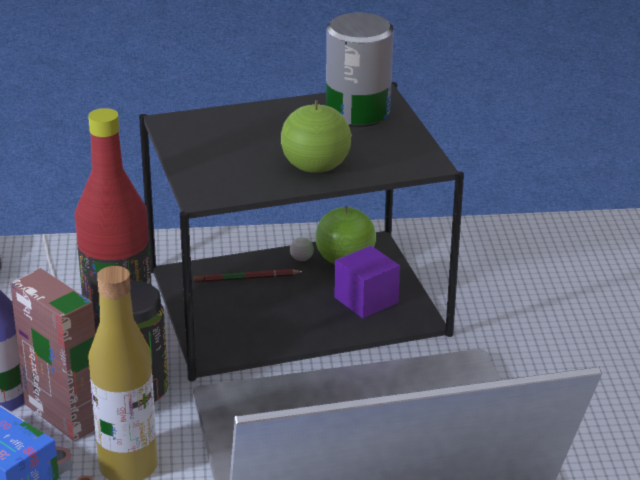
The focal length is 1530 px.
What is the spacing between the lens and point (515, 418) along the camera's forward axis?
4.604 ft

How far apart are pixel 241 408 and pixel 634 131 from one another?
2394 millimetres

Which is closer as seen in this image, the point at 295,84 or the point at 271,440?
the point at 271,440

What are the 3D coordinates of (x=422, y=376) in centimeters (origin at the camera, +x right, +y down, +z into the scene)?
(11.1, 14.8, 166.8)

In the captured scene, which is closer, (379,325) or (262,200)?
(262,200)

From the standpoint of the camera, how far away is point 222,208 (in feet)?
5.175

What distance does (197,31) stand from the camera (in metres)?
4.285

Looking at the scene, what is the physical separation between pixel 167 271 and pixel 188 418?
27.3 centimetres

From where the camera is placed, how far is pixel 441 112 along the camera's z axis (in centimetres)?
388.5

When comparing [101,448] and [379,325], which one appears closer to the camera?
[101,448]

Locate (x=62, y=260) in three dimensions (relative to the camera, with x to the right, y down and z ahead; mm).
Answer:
(-315, 25, 1879)

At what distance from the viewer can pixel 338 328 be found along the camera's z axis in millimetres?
1750

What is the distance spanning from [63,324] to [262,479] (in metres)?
0.266

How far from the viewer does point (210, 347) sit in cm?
171.7

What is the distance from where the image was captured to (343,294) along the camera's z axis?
178.3 centimetres

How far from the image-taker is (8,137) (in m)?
3.758

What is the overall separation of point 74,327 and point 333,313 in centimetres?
36.2
